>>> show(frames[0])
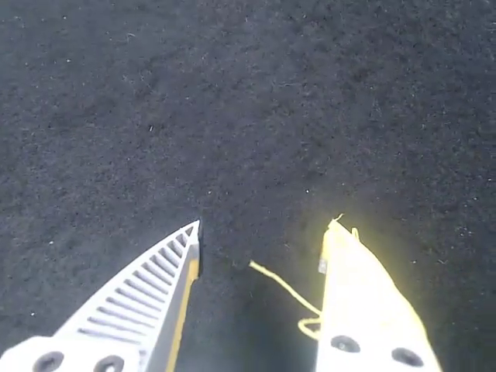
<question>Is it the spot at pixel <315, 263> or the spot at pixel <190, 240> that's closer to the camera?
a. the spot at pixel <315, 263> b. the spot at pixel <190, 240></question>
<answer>b</answer>
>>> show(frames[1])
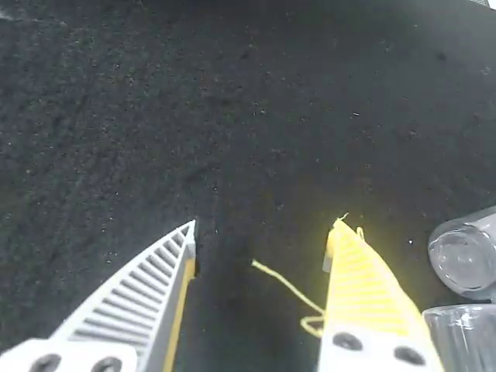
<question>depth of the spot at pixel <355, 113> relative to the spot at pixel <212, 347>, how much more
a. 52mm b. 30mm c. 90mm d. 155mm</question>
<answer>c</answer>
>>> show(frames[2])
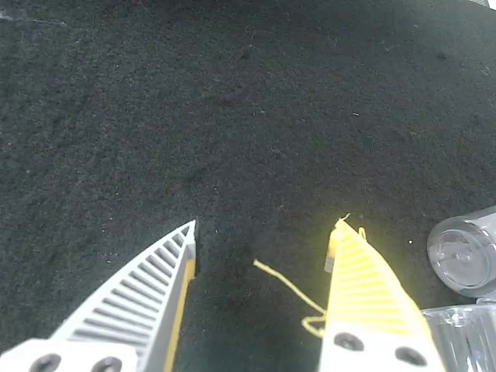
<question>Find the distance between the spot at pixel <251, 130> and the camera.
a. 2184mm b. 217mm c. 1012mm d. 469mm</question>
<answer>b</answer>
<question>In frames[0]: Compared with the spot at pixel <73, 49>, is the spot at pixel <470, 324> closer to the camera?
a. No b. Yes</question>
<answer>b</answer>
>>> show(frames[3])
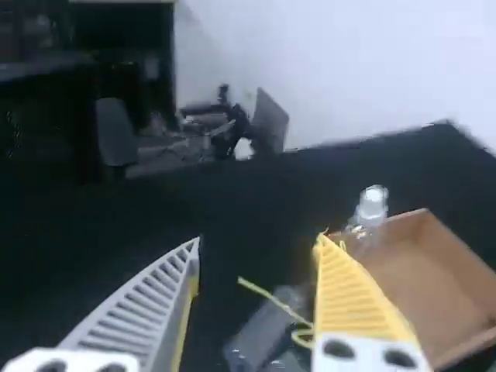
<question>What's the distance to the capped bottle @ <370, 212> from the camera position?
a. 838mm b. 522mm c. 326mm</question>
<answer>c</answer>
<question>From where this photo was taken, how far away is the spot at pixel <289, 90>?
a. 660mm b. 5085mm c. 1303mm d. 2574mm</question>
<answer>c</answer>
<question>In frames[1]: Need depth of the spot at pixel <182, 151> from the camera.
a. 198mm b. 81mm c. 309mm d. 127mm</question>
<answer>a</answer>
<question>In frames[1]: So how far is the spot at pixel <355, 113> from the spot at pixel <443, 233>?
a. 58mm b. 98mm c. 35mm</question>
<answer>b</answer>
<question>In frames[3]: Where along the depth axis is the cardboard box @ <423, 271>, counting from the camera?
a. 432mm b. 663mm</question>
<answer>a</answer>
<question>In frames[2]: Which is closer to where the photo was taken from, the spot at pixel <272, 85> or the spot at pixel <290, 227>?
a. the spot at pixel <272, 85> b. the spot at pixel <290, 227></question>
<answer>b</answer>
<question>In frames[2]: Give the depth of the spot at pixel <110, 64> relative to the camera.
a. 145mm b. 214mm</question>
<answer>b</answer>
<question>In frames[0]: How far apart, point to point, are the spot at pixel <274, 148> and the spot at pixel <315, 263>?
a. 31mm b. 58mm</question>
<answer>b</answer>
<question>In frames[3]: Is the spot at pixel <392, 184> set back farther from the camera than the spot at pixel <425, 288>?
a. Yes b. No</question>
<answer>a</answer>
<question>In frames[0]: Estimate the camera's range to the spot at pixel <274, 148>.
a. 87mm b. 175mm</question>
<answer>b</answer>
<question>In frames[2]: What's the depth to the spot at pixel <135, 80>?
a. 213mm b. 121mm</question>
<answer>a</answer>
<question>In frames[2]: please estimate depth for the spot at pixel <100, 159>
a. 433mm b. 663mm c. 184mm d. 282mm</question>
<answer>c</answer>
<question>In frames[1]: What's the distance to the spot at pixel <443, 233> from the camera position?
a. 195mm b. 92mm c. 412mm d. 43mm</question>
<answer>a</answer>
